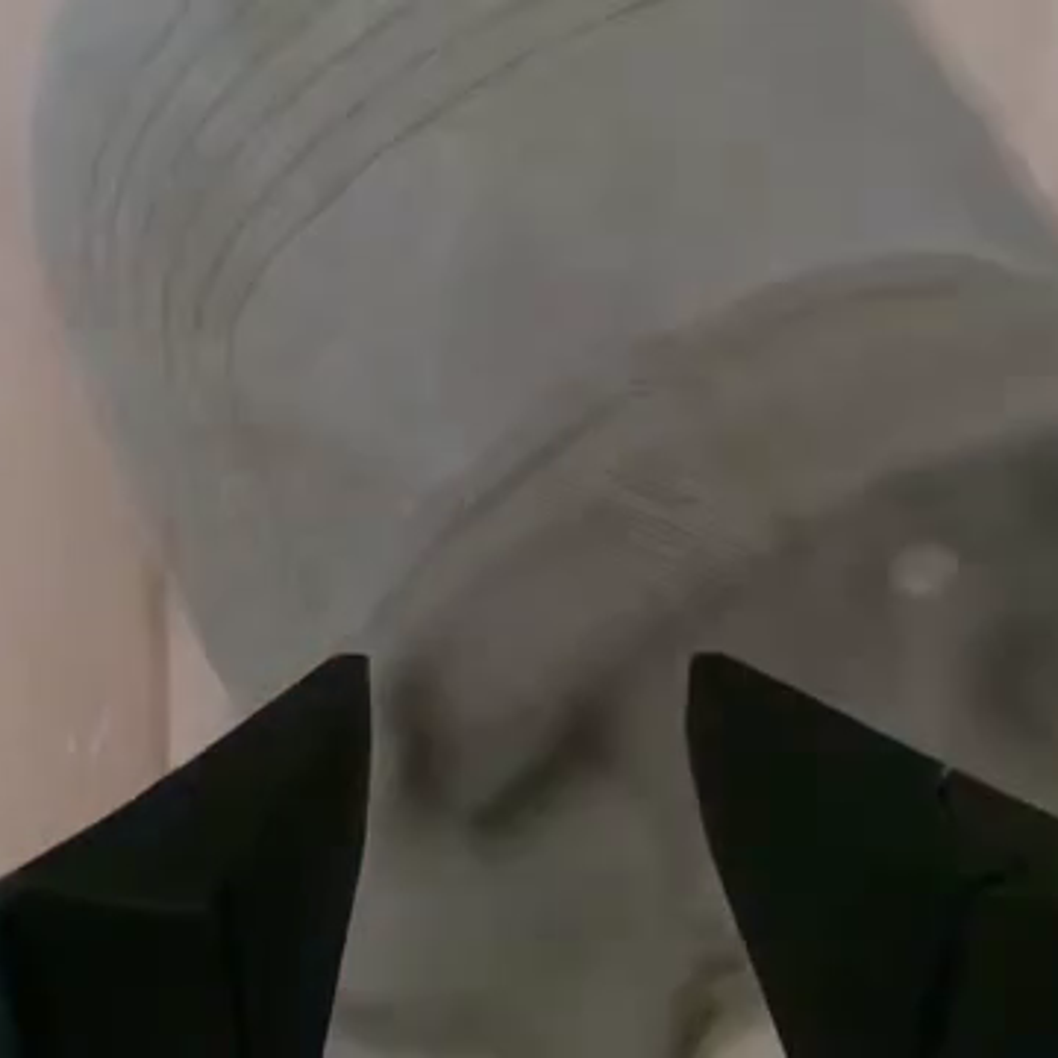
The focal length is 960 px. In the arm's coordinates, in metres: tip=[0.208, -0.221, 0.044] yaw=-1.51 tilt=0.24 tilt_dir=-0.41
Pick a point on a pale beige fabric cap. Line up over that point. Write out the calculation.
Pale beige fabric cap: at (677, 442)
Going straight down, the gripper lands at: (477, 614)
Offset right in the picture: about 0.030 m
Offset up in the picture: about 0.028 m
Picture right, in the arm's axes = (cos(yaw), sin(yaw)) = (cos(-1.51), sin(-1.51)) = (0.061, -0.998)
Picture up, in the arm's axes = (-sin(yaw), cos(yaw)) = (0.998, 0.061)
Move = offset right * picture right + offset up * picture up = 0.030 * (0.061, -0.998) + 0.028 * (0.998, 0.061) = (0.030, -0.028) m
New position = tip + move = (0.208, -0.221) + (0.030, -0.028) = (0.238, -0.249) m
Length of the move = sqrt(0.030^2 + (-0.028)^2) = 0.041 m
Lined up before moving (within 0.02 m)? 0.041 >= 0.02, so no
